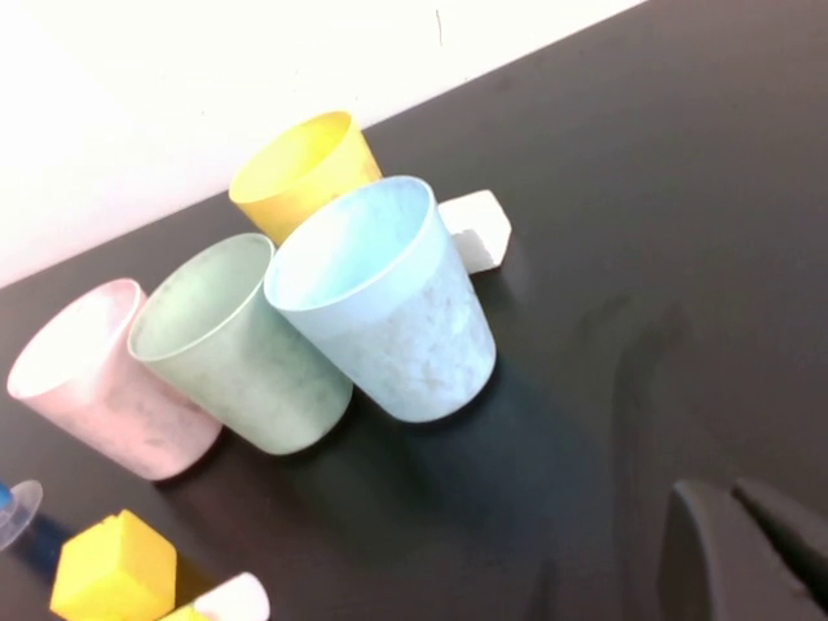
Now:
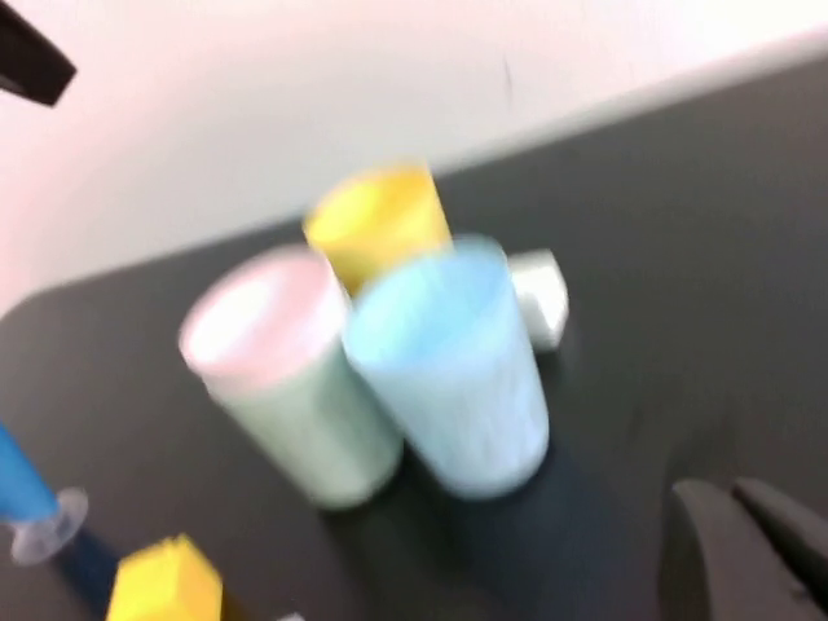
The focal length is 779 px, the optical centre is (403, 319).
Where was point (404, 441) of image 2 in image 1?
[350, 382]
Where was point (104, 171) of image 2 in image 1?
[31, 152]
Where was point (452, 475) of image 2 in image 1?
[395, 406]
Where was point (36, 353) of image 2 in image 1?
out of view
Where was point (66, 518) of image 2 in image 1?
[21, 507]
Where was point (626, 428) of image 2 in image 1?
[572, 340]
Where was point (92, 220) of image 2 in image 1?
[28, 206]
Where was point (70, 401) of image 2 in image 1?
hidden
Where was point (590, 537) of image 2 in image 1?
[540, 456]
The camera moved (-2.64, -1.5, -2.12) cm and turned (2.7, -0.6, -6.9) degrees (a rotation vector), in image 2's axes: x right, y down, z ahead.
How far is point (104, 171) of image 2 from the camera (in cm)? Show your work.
Match in image 1: (31, 152)
Lens distortion: small
Without the rotation = (31, 152) rotated by (-2.7, 0.6, 6.9) degrees = (65, 148)
Disparity in x = 65 - 104 = -39 px
Pixels from centre = 65 - 403 = -338 px
Depth = (focal length · move right - pixels from centre · move ahead) / disparity = (779 · (-2.64) - (-338) · (-2.12)) / (-39) = (-2056.56 - 716.56) / (-39) = -2773.12 / (-39) = 71.1 cm
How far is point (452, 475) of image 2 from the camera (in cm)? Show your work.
Match in image 1: (395, 406)
Lens distortion: small
Without the rotation = (395, 406) rotated by (-2.7, 0.6, 6.9) degrees = (390, 442)
Disparity in x = 390 - 452 = -62 px
Pixels from centre = 390 - 403 = -13 px
Depth = (focal length · move right - pixels from centre · move ahead) / disparity = (779 · (-2.64) - (-13) · (-2.12)) / (-62) = (-2056.56 - 27.56) / (-62) = -2084.12 / (-62) = 33.6 cm
